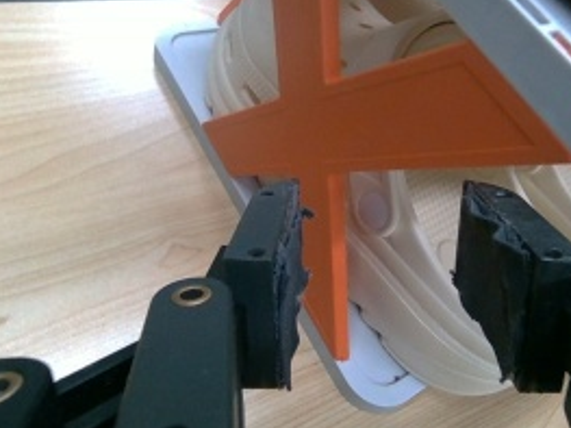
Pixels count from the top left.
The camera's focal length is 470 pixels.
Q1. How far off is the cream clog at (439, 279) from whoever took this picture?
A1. 185 mm, roughly.

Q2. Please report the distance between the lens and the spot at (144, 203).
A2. Depth: 245 mm.

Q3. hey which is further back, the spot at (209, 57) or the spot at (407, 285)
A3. The spot at (209, 57), I'd say.

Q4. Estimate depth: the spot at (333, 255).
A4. 186 mm from the camera.

